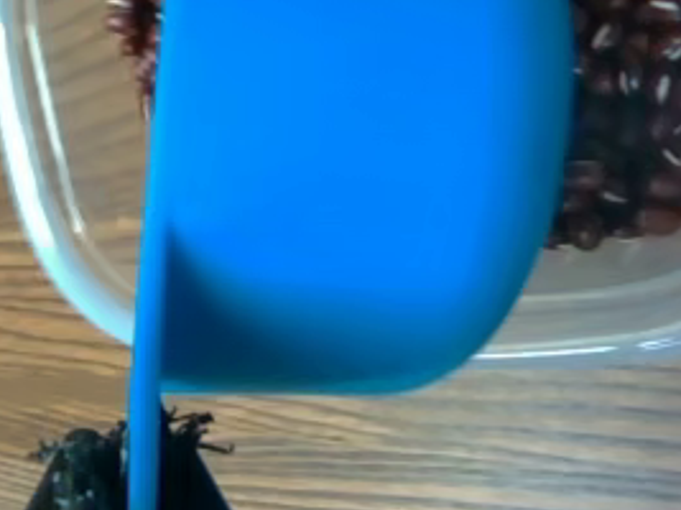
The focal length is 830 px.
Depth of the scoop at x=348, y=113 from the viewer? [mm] Around 97 millimetres.
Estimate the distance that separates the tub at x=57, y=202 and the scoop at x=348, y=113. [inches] I'd say 4.3 inches.
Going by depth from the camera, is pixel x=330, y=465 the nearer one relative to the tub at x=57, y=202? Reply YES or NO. NO
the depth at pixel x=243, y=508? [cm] Roughly 27.5 centimetres.
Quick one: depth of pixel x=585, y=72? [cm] Depth: 16.0 centimetres.
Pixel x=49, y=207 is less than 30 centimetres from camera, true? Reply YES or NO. YES
